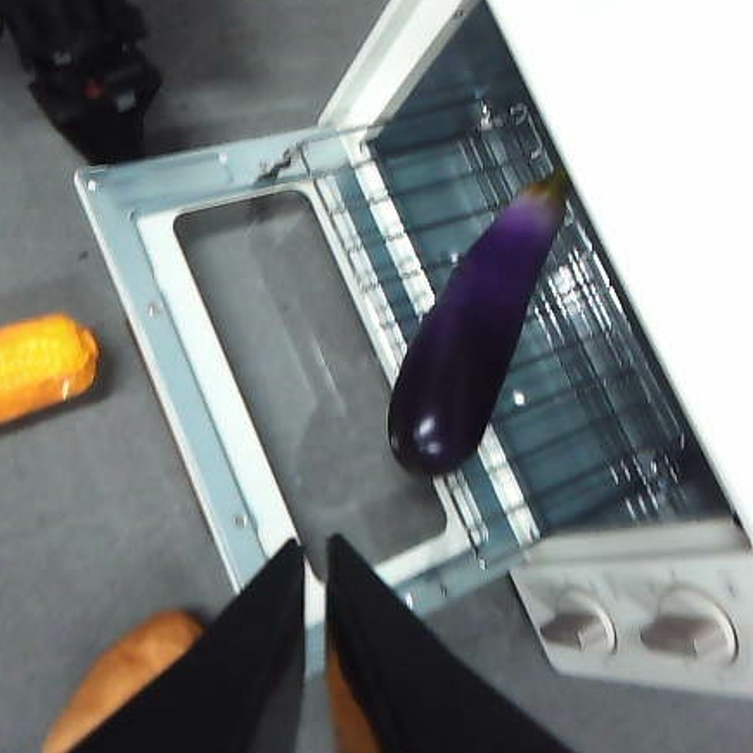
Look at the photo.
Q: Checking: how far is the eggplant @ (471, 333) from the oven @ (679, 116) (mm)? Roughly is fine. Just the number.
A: 129
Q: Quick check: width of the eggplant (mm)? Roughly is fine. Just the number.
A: 46
